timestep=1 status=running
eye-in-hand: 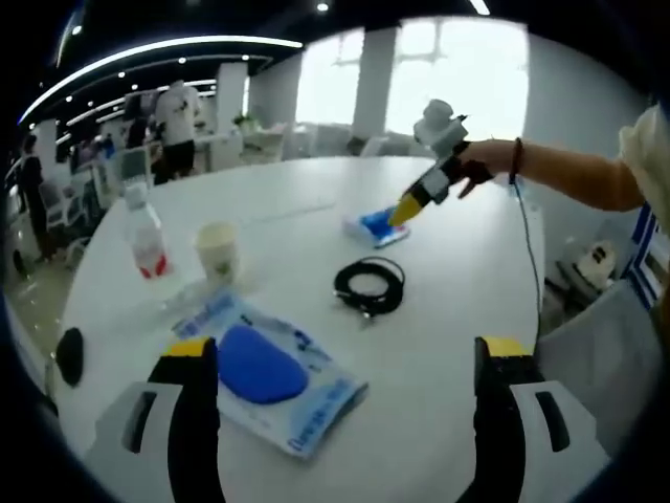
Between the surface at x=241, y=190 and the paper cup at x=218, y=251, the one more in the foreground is the paper cup at x=218, y=251.
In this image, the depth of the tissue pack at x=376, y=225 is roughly 45.9 cm.
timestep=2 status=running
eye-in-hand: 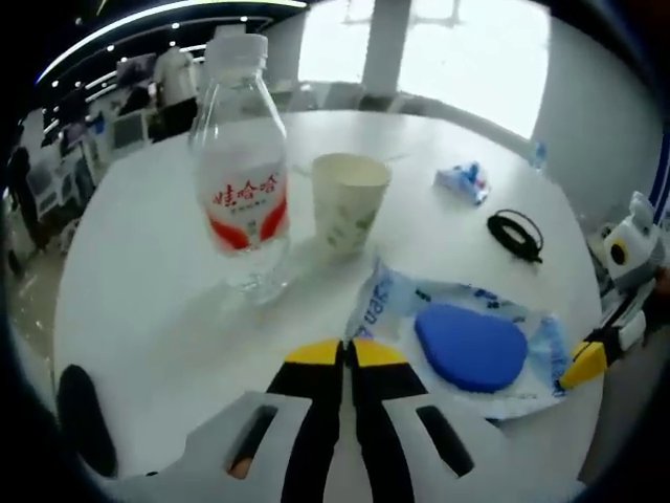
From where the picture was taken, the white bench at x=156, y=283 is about 15.1 cm away.
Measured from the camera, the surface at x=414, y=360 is 13.1 cm away.
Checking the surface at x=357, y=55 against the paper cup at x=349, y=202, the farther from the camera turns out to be the surface at x=357, y=55.
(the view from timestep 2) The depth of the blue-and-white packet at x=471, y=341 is 13.6 cm.
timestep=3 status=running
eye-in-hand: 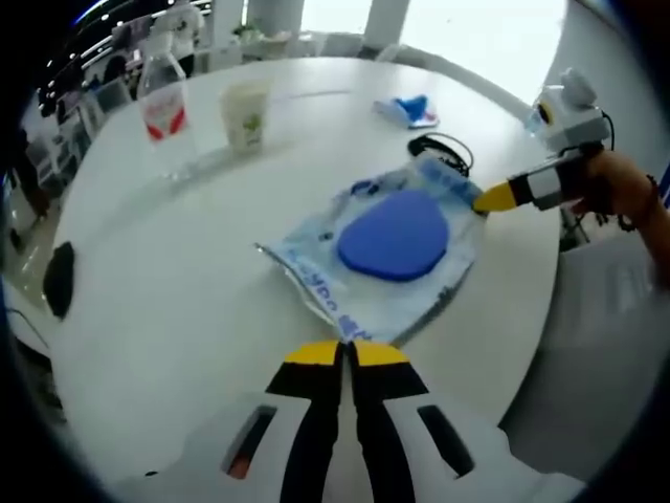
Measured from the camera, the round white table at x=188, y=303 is 13.3 cm away.
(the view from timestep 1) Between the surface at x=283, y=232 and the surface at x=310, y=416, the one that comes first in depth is the surface at x=310, y=416.
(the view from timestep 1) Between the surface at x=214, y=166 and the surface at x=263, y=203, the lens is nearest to the surface at x=263, y=203.
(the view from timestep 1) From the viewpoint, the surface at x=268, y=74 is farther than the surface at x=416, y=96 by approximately 193.7 cm.
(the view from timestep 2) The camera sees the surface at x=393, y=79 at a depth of 220.4 cm.
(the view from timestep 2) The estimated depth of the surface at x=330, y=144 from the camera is 47.9 cm.
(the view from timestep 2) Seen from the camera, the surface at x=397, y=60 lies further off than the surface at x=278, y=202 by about 189.5 cm.
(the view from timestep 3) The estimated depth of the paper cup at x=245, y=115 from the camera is 19.9 cm.
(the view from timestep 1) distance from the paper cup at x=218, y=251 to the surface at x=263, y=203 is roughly 33.7 cm
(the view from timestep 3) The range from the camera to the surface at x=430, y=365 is 13.6 cm.
